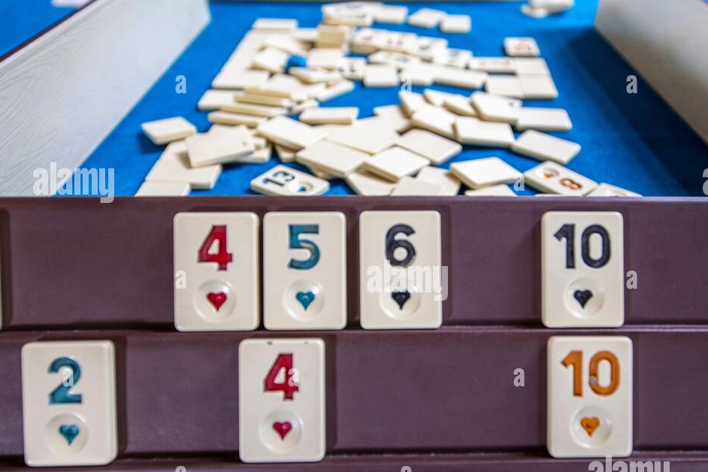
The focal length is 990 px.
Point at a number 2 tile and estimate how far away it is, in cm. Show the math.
Position in the image: (69, 402)
Endpoints: (66, 340), (71, 465)
Size in pixels = √((71 − 66)² + (465 − 340)²) = 125 px
Real size ≈ 3.8 cm
Depth = focal length × real size ÷ size in pixels = 990 × 3.8 ÷ 125 = 30.1 cm
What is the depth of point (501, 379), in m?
0.311
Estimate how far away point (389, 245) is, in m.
0.307
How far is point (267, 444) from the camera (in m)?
0.306
